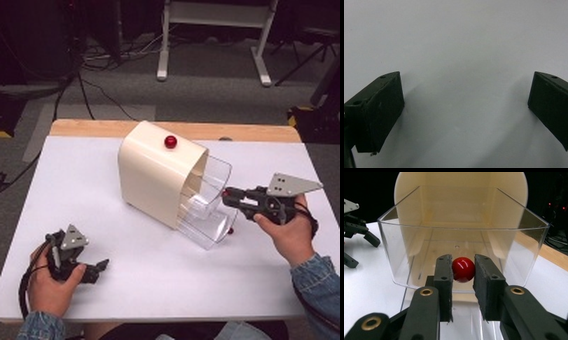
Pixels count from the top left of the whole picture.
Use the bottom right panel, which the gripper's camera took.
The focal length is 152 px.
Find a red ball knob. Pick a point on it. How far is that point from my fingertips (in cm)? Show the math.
Where the fingertips would meet: pixel (461, 267), depth: about 11.2 cm
Red ball knob: pixel (463, 269), depth: about 10.3 cm
Forward = object depth - fingertip depth = 10.3 - 11.2 = -0.9 cm
Right of the fingertips: about 0.1 cm
Down from the fingertips: about 0.1 cm
Distance = sqrt(forward^2 + right^2 + down^2) = sqrt((-0.9)^2 + 0.1^2 + 0.1^2) = 0.9 cm
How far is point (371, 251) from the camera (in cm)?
37.4
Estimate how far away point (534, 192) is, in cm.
152.1
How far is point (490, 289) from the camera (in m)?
0.076
